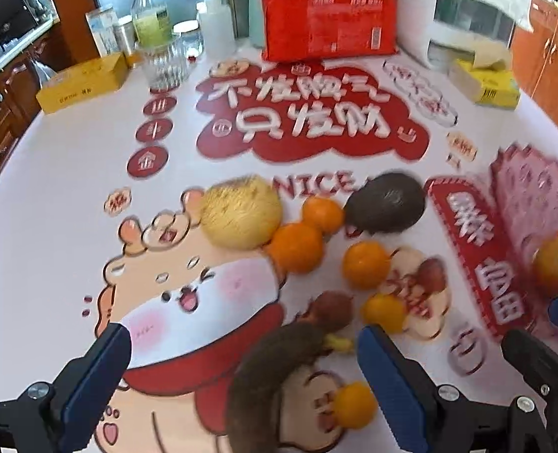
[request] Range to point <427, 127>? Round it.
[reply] about 16 inches
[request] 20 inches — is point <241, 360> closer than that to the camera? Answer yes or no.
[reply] yes
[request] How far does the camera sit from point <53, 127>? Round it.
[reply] about 17 inches
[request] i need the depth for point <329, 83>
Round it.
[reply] about 18 inches
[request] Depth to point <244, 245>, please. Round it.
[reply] about 10 inches
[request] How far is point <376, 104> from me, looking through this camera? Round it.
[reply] about 17 inches
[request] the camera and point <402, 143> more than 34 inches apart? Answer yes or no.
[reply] no
